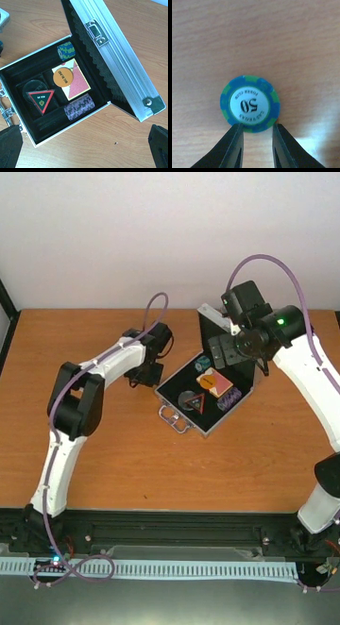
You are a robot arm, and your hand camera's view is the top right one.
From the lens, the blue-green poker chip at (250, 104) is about 9.3 cm away.
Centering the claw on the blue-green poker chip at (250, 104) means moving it 0.5 cm to the left and 1.8 cm up.
